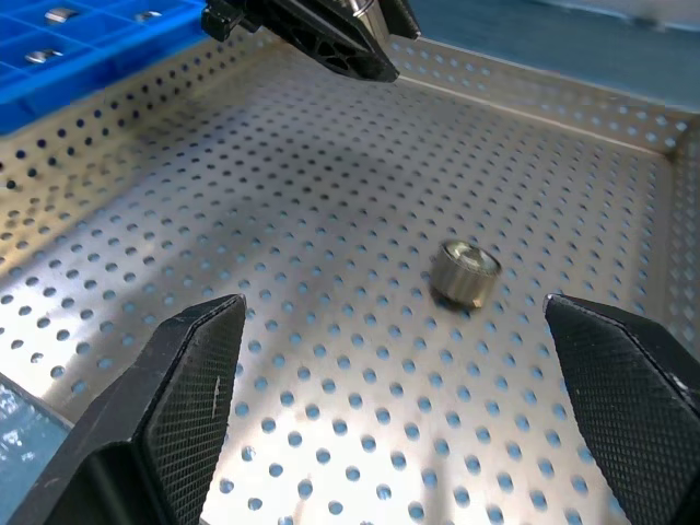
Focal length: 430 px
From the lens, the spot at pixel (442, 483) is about eighteen centimetres away.
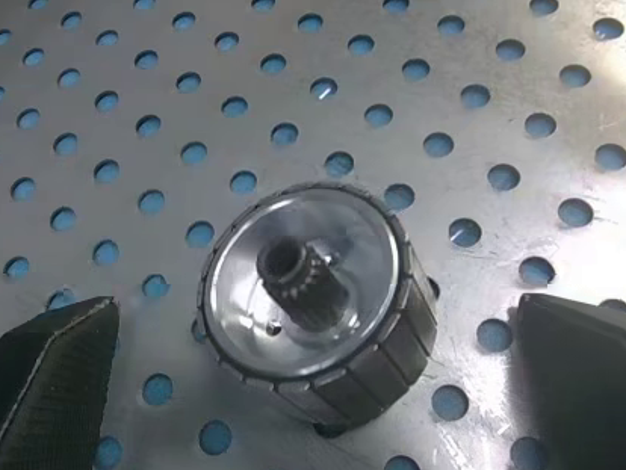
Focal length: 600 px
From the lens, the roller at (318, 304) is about eight centimetres away.
